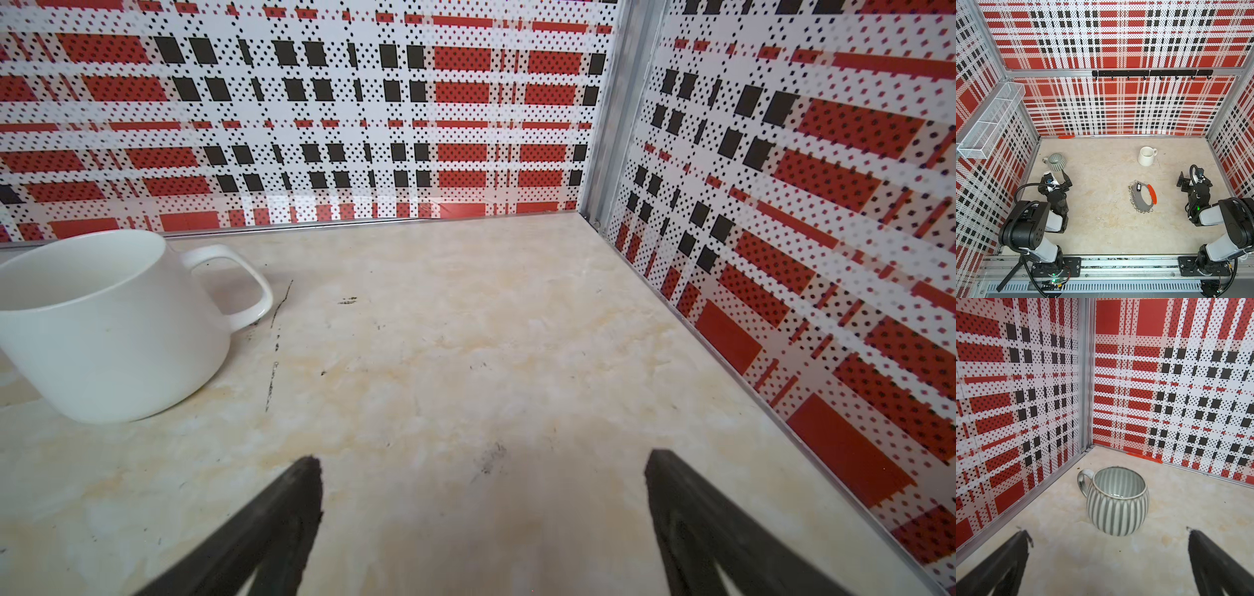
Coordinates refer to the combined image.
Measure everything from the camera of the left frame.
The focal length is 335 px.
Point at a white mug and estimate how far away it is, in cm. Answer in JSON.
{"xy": [103, 331], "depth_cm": 18.0}
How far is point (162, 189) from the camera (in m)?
0.42
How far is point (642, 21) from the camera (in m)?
0.38
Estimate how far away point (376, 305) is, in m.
0.31
